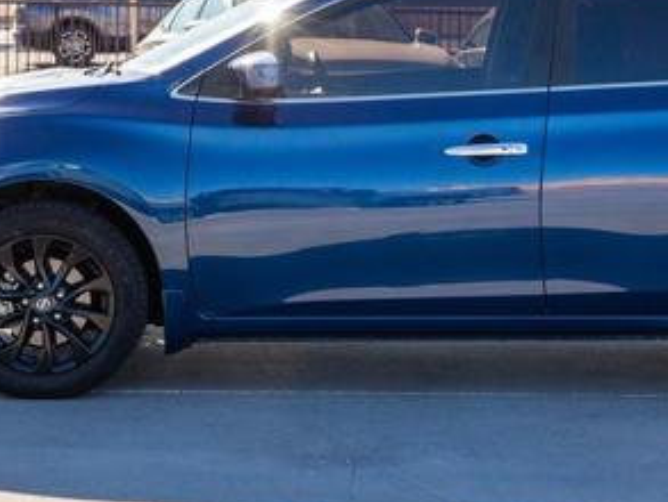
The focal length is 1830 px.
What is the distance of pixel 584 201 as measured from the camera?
669 cm

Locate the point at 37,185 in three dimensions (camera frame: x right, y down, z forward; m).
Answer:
(-1.10, -0.24, 6.90)

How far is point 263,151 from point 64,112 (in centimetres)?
75

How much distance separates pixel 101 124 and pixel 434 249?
51.6 inches

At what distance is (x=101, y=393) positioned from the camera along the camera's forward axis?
23.3 feet

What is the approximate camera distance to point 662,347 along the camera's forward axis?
7.93 meters

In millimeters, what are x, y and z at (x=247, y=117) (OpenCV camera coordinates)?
(-320, -493, 6779)

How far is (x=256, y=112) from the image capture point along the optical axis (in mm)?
6783

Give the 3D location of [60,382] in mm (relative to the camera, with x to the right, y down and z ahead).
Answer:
(-1020, 488, 6965)

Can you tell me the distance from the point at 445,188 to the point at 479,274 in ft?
1.14

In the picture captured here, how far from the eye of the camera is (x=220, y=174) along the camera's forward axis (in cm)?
675

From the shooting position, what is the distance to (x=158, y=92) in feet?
22.4

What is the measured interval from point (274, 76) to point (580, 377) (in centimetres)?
181

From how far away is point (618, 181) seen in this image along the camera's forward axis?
21.9ft

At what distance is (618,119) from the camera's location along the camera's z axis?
6709 mm

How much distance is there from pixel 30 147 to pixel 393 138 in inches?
52.3

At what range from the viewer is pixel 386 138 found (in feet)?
22.1

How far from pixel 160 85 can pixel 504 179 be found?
4.37ft
